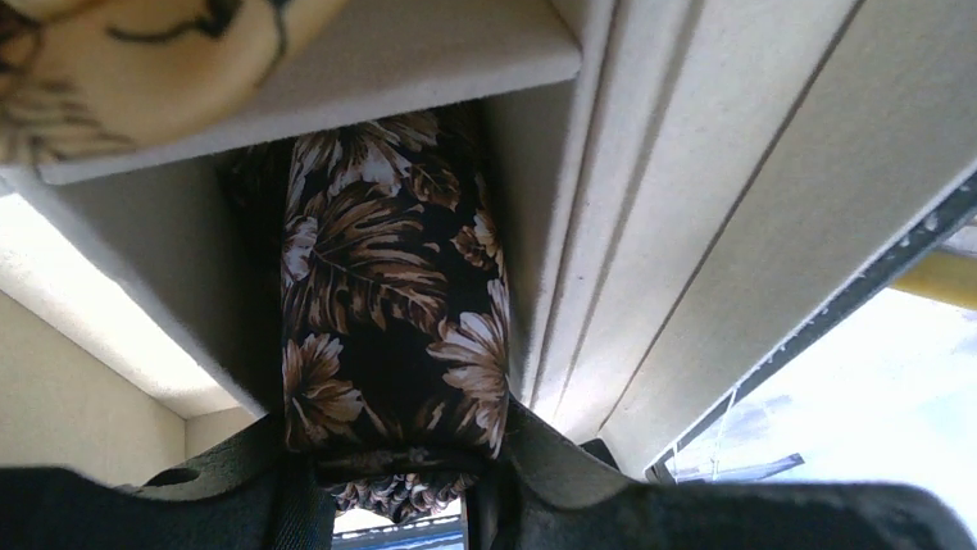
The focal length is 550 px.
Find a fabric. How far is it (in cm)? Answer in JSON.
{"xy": [394, 296], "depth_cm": 8.3}
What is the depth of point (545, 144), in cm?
7.3
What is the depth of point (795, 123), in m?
0.073
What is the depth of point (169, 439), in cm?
19.2
